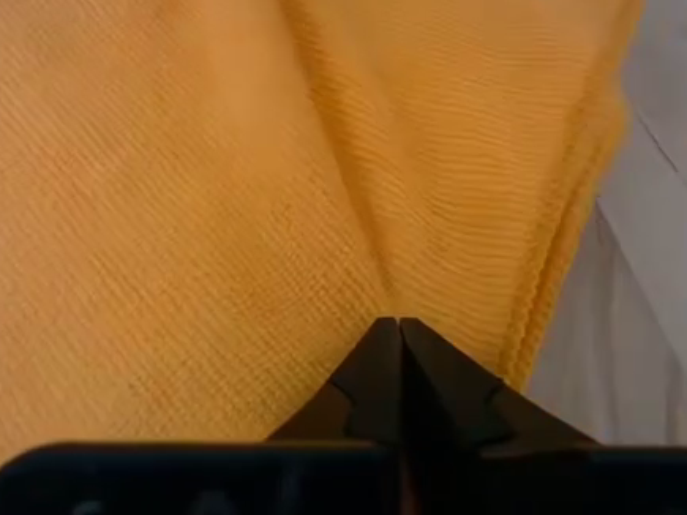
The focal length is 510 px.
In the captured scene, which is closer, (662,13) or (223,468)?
(223,468)

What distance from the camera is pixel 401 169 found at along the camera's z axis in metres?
0.123

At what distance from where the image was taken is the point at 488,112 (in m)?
0.131

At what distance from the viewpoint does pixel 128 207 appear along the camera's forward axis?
117mm

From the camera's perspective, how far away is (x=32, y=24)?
133mm

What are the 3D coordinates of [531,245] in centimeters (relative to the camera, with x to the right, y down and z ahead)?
(4.4, -0.3, 11.8)

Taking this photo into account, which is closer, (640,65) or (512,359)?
(512,359)

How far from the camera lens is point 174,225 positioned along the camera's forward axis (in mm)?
116

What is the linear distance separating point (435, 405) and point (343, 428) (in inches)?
0.71

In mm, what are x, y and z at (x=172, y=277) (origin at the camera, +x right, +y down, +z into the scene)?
(-37, 4, 111)

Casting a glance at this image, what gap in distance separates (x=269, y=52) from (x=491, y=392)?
0.337 feet

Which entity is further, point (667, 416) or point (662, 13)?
point (662, 13)

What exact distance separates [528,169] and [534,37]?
0.044 metres

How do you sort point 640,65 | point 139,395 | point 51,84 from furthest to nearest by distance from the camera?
point 640,65
point 51,84
point 139,395

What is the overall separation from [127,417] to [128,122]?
6.9cm

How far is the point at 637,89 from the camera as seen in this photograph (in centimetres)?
14.5

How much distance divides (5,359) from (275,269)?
0.057m

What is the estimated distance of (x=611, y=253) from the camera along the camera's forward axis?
0.405 ft

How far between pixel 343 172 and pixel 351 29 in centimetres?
4.5

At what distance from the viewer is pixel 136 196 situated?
4.64 inches

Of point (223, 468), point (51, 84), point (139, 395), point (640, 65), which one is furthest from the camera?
point (640, 65)

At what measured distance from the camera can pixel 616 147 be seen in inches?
5.21

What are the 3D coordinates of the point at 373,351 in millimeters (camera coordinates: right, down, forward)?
(5, 16, 86)
